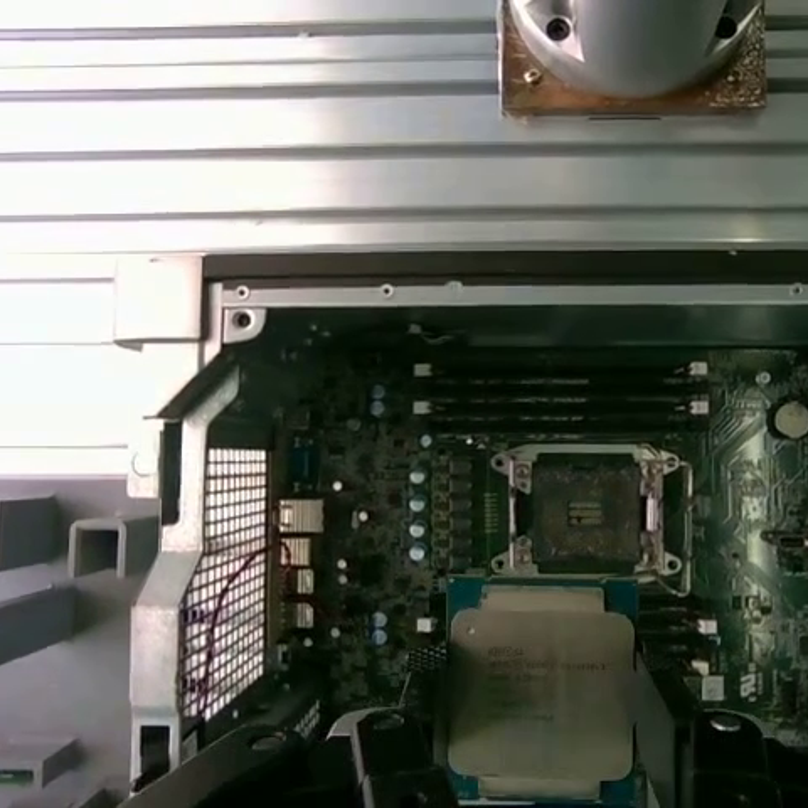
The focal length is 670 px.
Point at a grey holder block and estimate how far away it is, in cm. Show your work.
Location: (12, 534)
Edge pixels: (12, 498), (14, 567)
Apparent size = sqrt((14 - 12)^2 + (567 - 498)^2) = 69 px
True size: about 3.8 cm
Distance = focal length * true size / apparent size = 670 * 3.8 / 69 = 36.9 cm
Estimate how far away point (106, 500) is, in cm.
39.0
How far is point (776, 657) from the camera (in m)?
0.360
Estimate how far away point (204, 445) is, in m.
0.239
